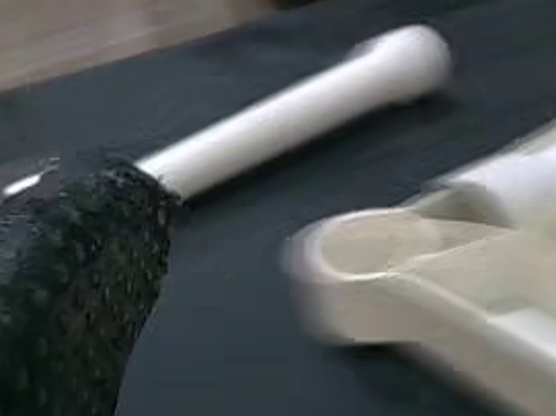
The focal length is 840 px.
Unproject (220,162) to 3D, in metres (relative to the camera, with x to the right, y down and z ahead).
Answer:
(-0.034, -0.028, 0.502)

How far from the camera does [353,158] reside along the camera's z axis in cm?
51.0

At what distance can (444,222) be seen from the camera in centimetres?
36.5

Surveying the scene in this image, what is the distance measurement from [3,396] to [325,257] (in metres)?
0.300

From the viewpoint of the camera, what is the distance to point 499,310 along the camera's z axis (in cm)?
33.6

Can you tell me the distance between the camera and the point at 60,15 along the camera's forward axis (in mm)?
1170

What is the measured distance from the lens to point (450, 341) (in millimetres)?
325

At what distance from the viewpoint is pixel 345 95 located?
53.9cm

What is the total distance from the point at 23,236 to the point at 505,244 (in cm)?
28.7

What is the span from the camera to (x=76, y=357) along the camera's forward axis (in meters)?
0.078

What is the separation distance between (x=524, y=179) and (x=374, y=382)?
11.1 centimetres

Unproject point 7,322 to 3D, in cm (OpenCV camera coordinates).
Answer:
(-2.1, 0.9, 7.0)

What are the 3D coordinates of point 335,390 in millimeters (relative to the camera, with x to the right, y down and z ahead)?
(23, 72, 341)

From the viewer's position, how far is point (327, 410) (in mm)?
332

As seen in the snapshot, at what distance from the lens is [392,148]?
511mm
